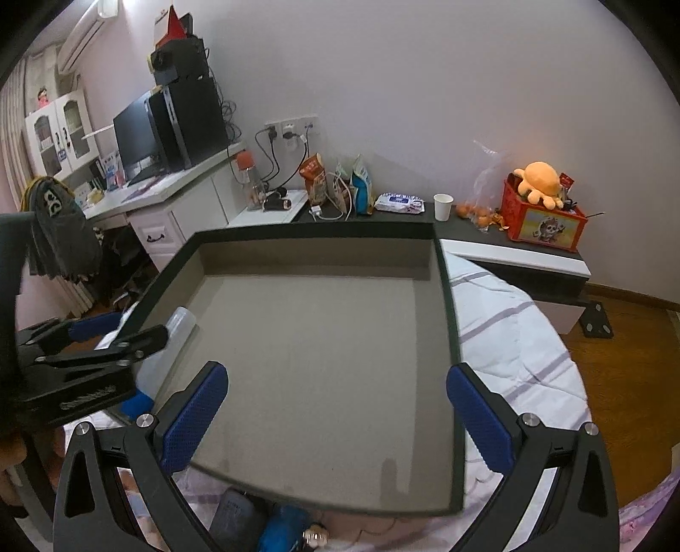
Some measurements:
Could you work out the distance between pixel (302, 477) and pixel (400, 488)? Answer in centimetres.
Approximately 6.4 centimetres

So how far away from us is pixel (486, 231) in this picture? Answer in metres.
Approximately 0.832 metres

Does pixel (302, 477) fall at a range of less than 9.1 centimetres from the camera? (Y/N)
N

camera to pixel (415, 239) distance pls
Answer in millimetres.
Approximately 249 millimetres

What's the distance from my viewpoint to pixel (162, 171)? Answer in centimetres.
Approximately 89.2 centimetres

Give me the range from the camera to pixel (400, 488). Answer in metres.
Approximately 0.128 metres

